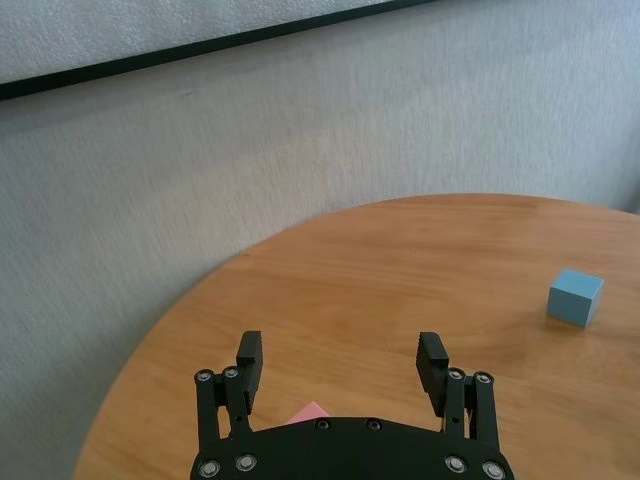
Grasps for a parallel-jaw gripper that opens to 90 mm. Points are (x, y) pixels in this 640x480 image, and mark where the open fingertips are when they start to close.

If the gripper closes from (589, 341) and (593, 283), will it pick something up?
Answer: Yes

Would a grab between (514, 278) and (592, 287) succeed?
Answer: No

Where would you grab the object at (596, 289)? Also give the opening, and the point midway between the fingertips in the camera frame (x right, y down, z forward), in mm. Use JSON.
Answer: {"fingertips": [[543, 292], [607, 319]], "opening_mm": 50, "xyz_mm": [216, 51, 325]}

